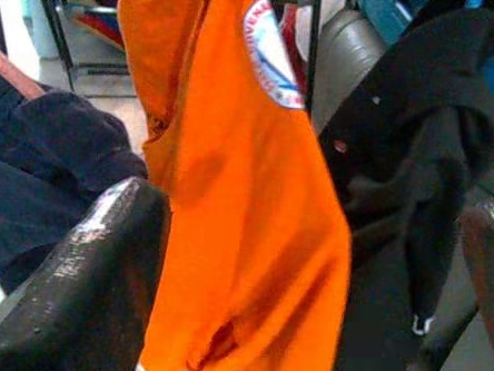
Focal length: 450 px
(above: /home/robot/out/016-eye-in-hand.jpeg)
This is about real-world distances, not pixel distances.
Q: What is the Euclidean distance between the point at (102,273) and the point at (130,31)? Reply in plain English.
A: It's about 34.0 cm.
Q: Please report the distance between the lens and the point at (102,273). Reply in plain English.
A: Around 6.8 cm.
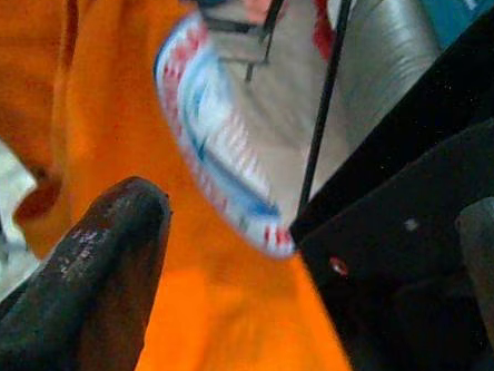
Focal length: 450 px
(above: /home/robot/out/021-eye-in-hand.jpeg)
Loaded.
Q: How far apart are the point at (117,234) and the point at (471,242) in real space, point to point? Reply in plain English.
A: Roughly 7.1 cm.
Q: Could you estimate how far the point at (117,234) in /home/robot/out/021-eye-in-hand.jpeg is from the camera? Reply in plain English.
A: Close to 7.4 cm.
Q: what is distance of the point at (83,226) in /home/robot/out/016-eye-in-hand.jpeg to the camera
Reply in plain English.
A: About 7.7 cm.
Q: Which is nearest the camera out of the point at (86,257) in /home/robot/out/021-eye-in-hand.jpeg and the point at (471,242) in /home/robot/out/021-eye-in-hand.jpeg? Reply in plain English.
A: The point at (86,257) in /home/robot/out/021-eye-in-hand.jpeg.
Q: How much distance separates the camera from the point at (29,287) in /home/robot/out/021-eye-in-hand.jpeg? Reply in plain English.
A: 6.6 cm from the camera.
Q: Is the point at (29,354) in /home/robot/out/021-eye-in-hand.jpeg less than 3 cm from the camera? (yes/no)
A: No
